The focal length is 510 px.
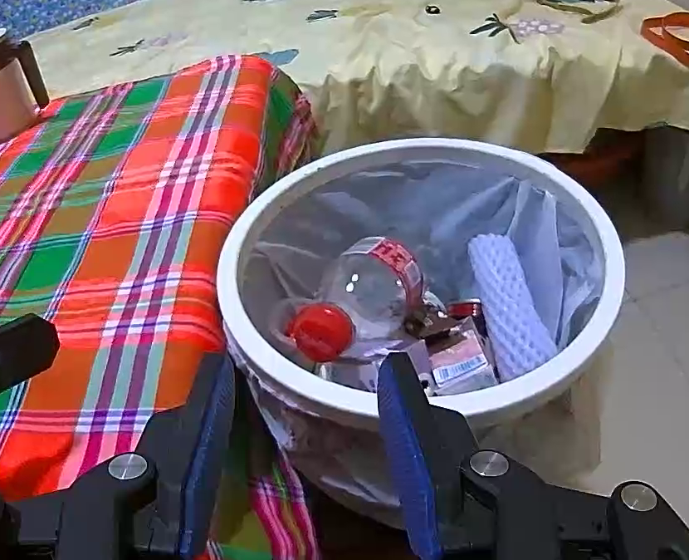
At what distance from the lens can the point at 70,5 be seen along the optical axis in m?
1.30

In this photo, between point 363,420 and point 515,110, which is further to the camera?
point 515,110

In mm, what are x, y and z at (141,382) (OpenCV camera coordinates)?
(-101, 53, 241)

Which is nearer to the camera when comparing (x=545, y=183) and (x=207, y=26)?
(x=545, y=183)

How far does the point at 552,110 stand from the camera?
737mm

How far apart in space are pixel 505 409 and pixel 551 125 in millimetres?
679

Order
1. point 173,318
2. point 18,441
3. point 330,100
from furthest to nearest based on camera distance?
point 330,100, point 173,318, point 18,441

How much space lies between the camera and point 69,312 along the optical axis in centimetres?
28.3

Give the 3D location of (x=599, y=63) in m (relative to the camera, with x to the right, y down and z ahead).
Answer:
(0.413, -0.331, 0.687)

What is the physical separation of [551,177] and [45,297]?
0.35 meters

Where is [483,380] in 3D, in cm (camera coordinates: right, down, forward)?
(7.5, 5.4, 26.4)

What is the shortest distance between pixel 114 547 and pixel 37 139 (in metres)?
0.58

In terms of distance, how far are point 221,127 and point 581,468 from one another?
397 mm

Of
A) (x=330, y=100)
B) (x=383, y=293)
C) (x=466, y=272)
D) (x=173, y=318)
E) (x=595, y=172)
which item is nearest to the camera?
(x=173, y=318)

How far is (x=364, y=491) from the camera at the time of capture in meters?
0.26

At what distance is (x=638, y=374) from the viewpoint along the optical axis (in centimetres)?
76.5

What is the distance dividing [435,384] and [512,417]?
0.07m

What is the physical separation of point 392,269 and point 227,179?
6.01 inches

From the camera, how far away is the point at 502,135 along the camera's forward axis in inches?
29.40

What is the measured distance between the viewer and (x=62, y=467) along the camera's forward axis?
0.669 ft

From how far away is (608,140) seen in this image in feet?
3.13

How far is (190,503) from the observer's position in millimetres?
75

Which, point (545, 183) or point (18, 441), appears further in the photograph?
point (545, 183)
